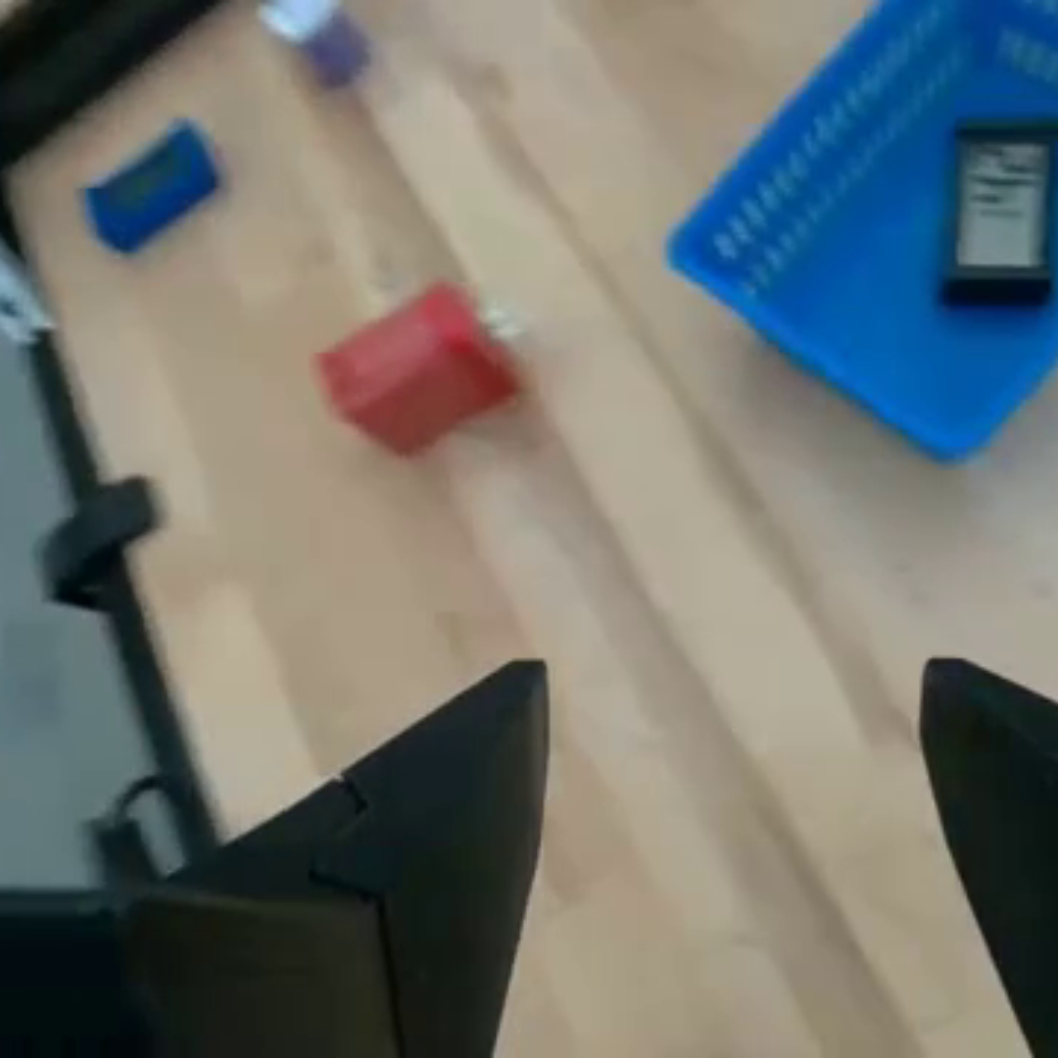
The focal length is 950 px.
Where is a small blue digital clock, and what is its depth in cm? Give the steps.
Pixel: (163, 180)
Opposite edges: (95, 231), (207, 150)
Apparent span = sqrt((207 - 95)**2 + (231 - 150)**2) = 138 px
Actual span ~ 6.5 cm
Distance = focal length * actual span / apparent span = 950 * 6.5 / 138 = 44.7 cm
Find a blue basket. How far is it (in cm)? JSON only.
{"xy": [809, 239], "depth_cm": 32.9}
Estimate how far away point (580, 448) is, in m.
0.347
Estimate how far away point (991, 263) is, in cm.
30.6
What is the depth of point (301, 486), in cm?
38.1
